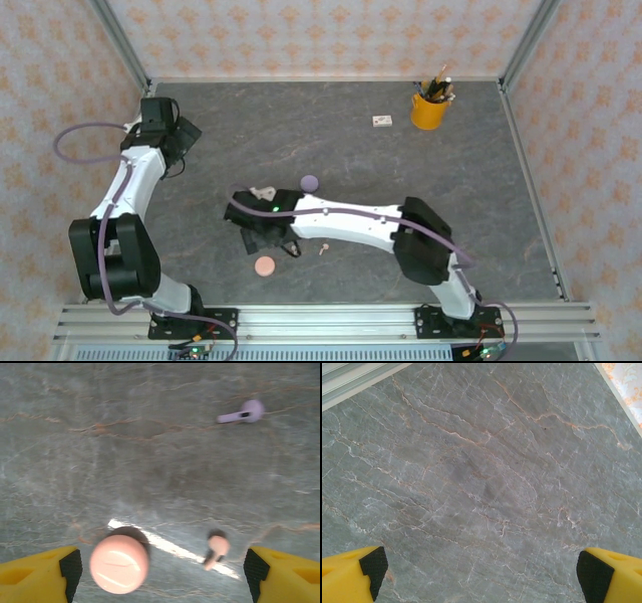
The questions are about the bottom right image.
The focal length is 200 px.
[request] Which has the larger depth value, the marbled table at (x=472, y=463) or pixel (x=569, y=502)?
[reply] pixel (x=569, y=502)
[request] Give me the depth of pixel (x=347, y=478). I need it in centimetres.
[reply] About 20.1 centimeters.
[request] In this image, which is closer: pixel (x=538, y=512) or pixel (x=335, y=394)?
[reply] That would be pixel (x=335, y=394).
[request] How far back from the lens is pixel (x=384, y=376)? I need it in centimetres.
[reply] I'd estimate 22.3 centimeters.
[request] Distance between pixel (x=430, y=487) and the marbled table at (x=472, y=463) please
I need it in centimetres.
[reply] About 5.9 centimeters, straight-line.
[request] Pixel (x=457, y=494) is how far from pixel (x=538, y=512)? I need it in centimetres.
[reply] It's about 11.4 centimeters.
[request] What is the true 3D distance from pixel (x=569, y=502) to pixel (x=347, y=478)? I need it in centimetres.
[reply] Looks like 28.1 centimeters.
[request] How long would a straight line from pixel (x=384, y=376) to pixel (x=335, y=394) be? I need it in centimetres.
[reply] That's roughly 5.5 centimeters.
